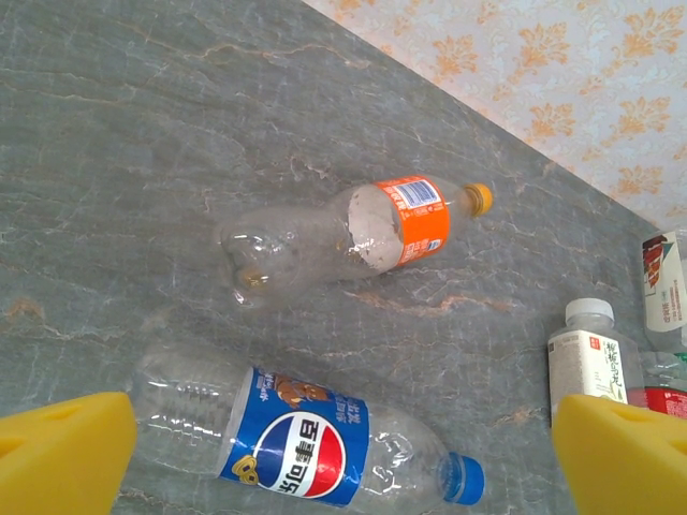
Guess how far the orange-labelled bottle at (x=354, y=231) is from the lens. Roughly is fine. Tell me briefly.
It's 0.30 meters away.
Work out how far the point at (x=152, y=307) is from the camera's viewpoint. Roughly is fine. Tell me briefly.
0.29 meters.
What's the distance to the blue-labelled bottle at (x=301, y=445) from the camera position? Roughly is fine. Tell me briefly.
Somewhere near 0.23 meters.
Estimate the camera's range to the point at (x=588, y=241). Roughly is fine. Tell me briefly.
0.50 meters from the camera.
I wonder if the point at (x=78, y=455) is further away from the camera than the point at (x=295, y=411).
no
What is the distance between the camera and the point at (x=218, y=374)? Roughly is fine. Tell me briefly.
About 0.24 meters.
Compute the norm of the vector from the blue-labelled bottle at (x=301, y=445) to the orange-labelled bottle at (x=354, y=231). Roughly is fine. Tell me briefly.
Looks like 0.14 meters.
